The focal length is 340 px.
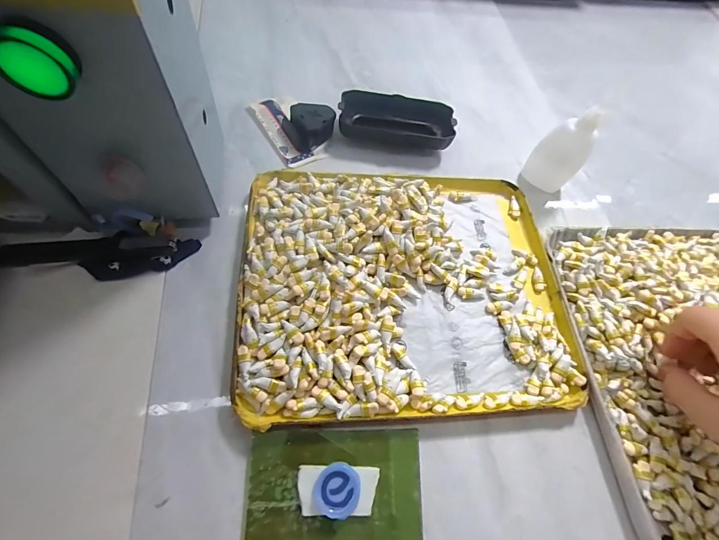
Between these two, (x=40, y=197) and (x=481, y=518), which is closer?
(x=481, y=518)

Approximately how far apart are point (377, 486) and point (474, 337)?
12.3cm

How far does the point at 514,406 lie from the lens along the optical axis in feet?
0.774

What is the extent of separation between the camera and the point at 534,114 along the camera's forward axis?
39.5cm

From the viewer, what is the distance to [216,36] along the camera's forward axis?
0.383m

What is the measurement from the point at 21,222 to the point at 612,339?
0.429 meters

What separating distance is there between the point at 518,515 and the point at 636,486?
3.15 inches

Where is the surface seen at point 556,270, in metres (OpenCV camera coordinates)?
(0.163, 0.001, 0.285)

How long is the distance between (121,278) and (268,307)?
4.37 inches

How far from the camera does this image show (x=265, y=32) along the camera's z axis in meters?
0.404

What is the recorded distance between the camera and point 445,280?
273 mm

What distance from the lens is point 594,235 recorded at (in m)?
0.305

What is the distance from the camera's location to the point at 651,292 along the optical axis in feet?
0.883

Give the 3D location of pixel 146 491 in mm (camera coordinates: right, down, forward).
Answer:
(-121, 126, 195)

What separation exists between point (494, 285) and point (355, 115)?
207 millimetres

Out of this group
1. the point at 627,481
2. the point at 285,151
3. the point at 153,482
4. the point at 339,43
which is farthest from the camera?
the point at 339,43

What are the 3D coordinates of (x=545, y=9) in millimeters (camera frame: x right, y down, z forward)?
(273, -383, 505)

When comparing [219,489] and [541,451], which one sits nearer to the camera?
[219,489]

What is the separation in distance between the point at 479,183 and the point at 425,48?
0.718 feet

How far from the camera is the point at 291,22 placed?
41.8 centimetres

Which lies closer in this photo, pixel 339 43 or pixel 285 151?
pixel 285 151

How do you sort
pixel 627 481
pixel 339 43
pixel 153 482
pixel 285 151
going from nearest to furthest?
pixel 153 482 → pixel 627 481 → pixel 285 151 → pixel 339 43

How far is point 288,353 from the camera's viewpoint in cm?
22.4
